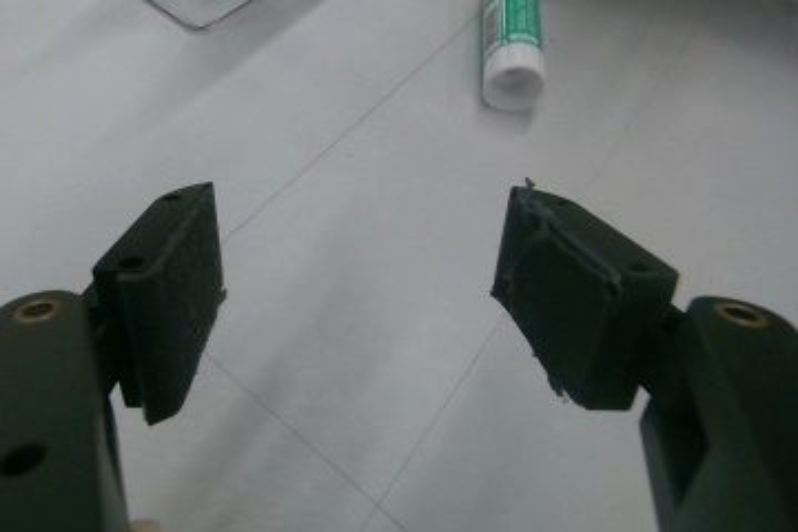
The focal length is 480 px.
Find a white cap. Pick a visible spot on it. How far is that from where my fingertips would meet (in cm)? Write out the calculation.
Where the fingertips would meet: at (349, 245), depth ≈ 10.8 cm
White cap: at (513, 91), depth ≈ 21.0 cm
Forward = object depth − fingertip depth = 21.0 − 10.8 = 10.2 cm
Right of the fingertips ≈ 7.6 cm
Down from the fingertips ≈ -7.2 cm
Total distance = √(forward² + right² + down²) = √(10.2² + 7.6² + (-7.2)²) = 14.6 cm
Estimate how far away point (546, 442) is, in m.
0.148
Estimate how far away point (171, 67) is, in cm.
20.8
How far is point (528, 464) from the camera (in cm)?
14.5
